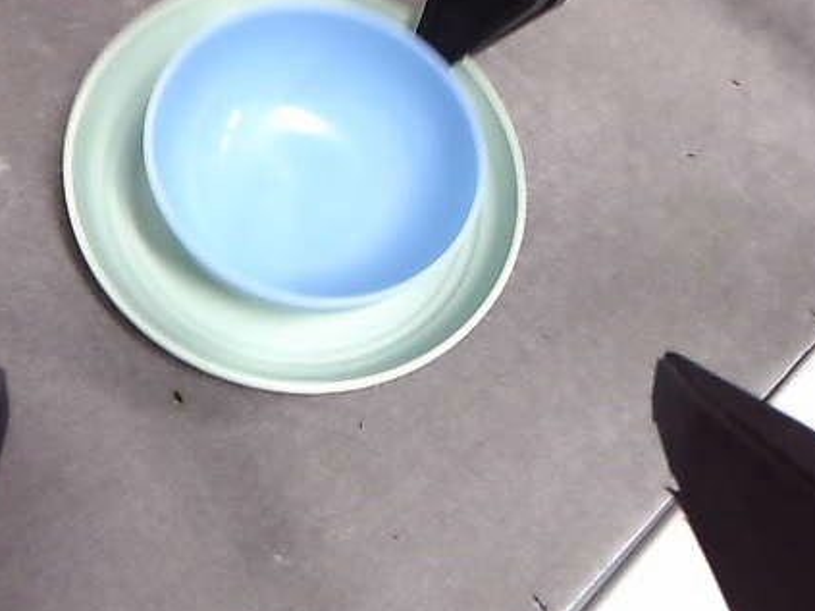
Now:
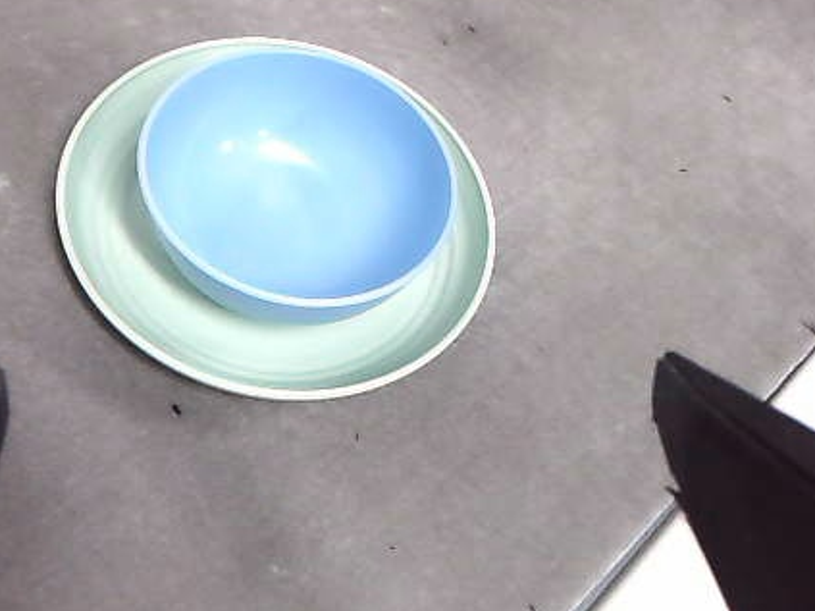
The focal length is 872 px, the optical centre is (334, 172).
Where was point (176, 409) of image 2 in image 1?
[177, 397]
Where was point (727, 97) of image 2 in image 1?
[736, 81]
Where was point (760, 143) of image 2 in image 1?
[769, 128]
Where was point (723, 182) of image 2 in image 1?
[731, 167]
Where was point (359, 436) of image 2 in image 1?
[362, 424]
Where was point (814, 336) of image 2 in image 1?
out of view
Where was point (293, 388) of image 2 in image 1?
[300, 380]
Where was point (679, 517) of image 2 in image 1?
[678, 514]
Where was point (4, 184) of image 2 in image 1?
[3, 167]
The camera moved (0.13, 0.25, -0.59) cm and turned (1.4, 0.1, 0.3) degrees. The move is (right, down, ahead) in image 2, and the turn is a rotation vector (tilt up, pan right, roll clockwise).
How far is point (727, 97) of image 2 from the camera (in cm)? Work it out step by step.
Same point in image 1: (736, 81)
Lens distortion: small
Without the rotation = (736, 81) rotated by (-1.4, -0.1, -0.3) degrees = (733, 100)
Shift in x = 733 − 727 = 6 px, too small to triangulate
Estimated depth ≈ 54.8 cm
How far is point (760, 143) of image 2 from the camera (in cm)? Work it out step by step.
Same point in image 1: (769, 128)
Lens distortion: small
Without the rotation = (769, 128) rotated by (-1.4, -0.1, -0.3) degrees = (767, 147)
Shift in x = 767 − 760 = 7 px, too small to triangulate
Estimated depth ≈ 52.6 cm
